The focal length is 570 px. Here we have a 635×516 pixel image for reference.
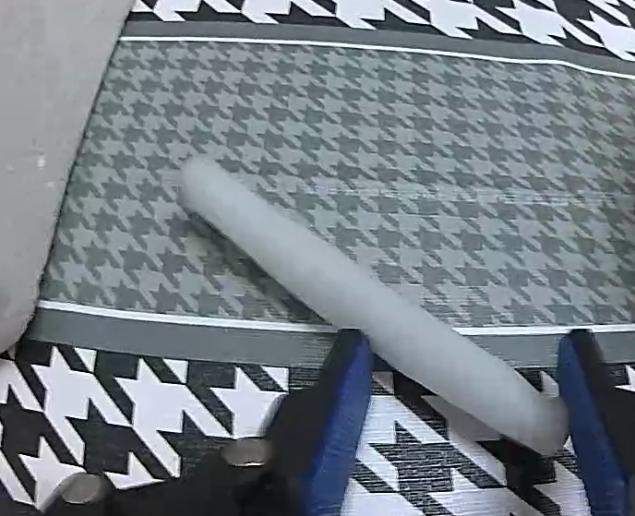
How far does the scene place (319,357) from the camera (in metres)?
0.133

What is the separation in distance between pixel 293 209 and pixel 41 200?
7.1cm

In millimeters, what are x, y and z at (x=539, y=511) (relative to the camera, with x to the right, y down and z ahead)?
(46, 59, 113)

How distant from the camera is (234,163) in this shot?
0.161 m

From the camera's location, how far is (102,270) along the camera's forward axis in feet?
0.473

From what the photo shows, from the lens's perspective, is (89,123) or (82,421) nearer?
(82,421)

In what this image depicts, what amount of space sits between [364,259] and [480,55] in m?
0.093

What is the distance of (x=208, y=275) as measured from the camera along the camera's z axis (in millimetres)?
144

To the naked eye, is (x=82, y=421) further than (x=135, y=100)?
No

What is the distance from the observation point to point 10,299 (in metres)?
0.128

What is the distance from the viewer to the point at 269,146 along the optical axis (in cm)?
16.4

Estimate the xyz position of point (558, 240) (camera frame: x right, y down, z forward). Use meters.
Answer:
(0.066, -0.004, 0.148)

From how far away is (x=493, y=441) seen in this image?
12.2 cm

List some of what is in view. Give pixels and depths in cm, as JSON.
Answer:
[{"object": "pale foam tube", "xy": [358, 304], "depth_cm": 12.3}]

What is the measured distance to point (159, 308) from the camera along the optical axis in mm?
139

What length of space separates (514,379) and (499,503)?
30 millimetres

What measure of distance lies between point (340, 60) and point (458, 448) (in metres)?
0.127
